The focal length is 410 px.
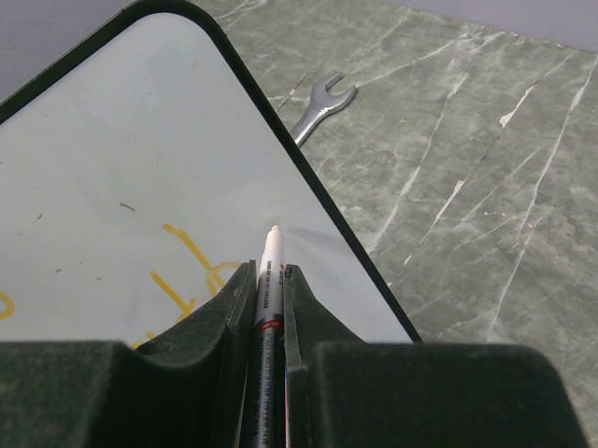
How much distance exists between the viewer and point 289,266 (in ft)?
0.47

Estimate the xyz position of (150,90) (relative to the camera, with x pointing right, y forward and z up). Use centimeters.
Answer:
(-6.0, 16.2, 5.4)

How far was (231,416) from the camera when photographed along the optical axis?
0.08 m

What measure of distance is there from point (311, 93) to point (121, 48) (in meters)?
0.32

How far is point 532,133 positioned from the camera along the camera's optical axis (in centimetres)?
35.3

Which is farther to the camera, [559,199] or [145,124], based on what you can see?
[559,199]

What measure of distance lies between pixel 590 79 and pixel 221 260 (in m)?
0.36

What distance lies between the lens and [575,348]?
286mm

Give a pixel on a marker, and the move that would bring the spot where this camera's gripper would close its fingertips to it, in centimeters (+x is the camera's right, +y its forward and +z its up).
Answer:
(269, 266), offset (0.0, -1.1, 0.4)

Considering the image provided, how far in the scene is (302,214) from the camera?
0.20 m

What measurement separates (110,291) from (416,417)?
19.8cm

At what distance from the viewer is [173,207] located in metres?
0.18

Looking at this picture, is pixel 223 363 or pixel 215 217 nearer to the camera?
pixel 223 363

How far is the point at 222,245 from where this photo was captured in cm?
19.8

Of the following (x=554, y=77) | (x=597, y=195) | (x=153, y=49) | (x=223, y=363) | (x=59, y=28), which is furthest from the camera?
(x=59, y=28)

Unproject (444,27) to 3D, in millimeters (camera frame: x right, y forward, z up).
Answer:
(153, 428, 207)

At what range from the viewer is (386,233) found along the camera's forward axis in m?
0.37

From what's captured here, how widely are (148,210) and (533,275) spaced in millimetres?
282
